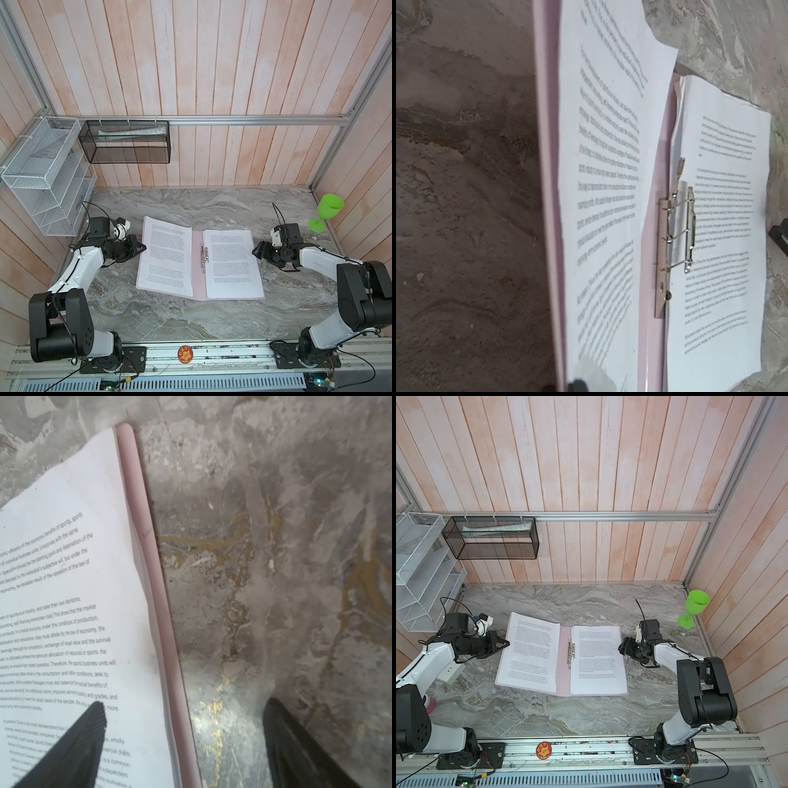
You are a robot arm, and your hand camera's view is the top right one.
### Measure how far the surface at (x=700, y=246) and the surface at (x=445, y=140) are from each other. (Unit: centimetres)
27.5

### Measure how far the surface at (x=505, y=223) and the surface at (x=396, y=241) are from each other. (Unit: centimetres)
6.1

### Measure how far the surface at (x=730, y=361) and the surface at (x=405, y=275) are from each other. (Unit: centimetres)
39.7

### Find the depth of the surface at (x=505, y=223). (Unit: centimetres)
21.6

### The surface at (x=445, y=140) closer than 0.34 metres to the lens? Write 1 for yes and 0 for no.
1

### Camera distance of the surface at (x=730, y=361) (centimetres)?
45.0

